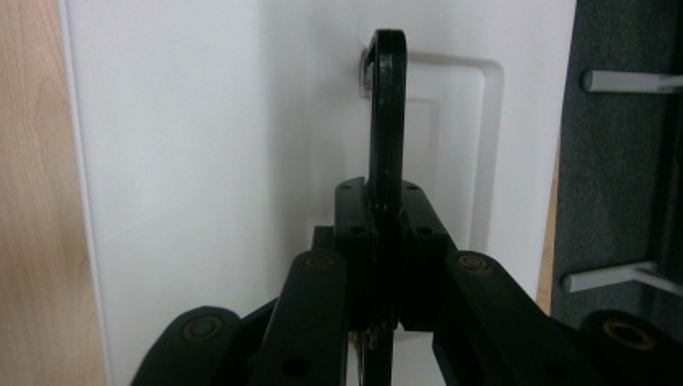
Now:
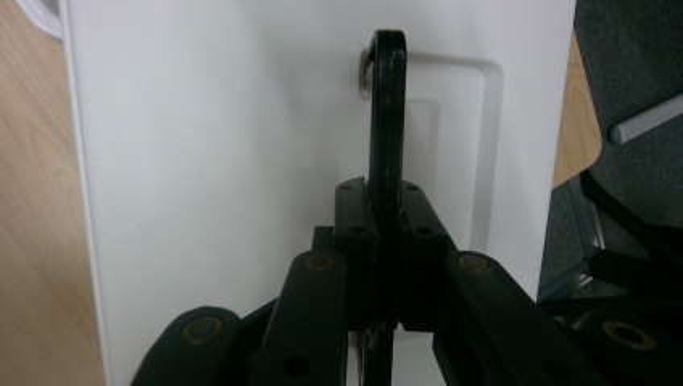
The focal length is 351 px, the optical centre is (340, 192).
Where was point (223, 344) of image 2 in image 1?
on the gripper
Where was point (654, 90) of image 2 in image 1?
[609, 254]
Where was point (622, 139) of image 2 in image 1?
[571, 288]
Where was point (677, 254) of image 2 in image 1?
out of view
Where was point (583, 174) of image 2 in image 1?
hidden
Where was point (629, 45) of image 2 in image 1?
[600, 210]
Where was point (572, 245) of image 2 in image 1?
hidden
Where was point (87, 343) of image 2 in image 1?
out of view
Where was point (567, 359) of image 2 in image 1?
on the gripper
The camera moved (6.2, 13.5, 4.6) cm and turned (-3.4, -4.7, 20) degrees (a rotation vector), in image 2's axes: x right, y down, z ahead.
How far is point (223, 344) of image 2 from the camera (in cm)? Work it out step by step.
In image 1: it moves with the camera, so can't triangulate
Depth by eye: about 5.5 cm
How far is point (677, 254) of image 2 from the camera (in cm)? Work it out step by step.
In image 1: out of view, so can't triangulate
Depth by eye: about 101.6 cm
